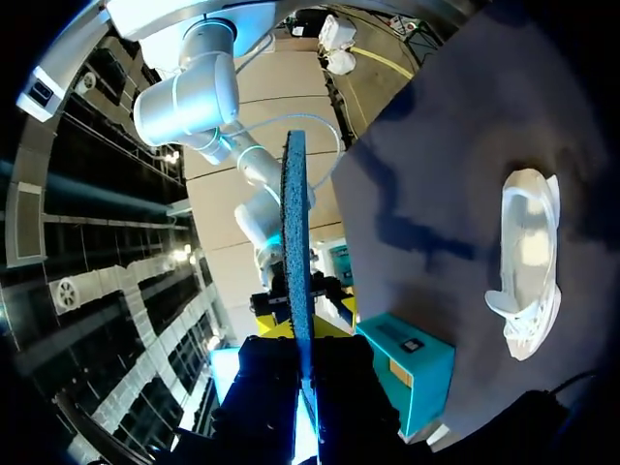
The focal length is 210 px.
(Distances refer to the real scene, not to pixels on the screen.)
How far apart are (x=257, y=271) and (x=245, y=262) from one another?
17.5cm

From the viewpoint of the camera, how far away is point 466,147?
26.2 centimetres

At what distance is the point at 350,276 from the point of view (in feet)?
6.340

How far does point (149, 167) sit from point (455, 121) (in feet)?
23.963

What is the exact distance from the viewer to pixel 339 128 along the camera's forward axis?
2.205 meters

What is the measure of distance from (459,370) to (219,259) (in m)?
2.255

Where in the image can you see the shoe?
[531,257]

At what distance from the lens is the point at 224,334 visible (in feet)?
22.602

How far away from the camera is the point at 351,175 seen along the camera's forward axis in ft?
2.574

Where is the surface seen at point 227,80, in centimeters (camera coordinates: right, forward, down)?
(-12.1, 22.1, -23.3)

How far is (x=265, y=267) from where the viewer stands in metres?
0.381

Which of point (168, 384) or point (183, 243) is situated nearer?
point (168, 384)

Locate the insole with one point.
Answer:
[296, 242]

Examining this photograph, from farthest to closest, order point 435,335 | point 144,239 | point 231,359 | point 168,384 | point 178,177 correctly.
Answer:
point 178,177 → point 144,239 → point 168,384 → point 231,359 → point 435,335

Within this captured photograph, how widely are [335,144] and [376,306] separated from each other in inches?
76.55

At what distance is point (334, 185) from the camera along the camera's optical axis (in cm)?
98.5

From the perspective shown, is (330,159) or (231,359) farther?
(330,159)

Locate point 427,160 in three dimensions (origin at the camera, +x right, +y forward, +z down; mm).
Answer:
(264, 375, -171)

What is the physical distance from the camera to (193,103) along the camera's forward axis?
22.1cm
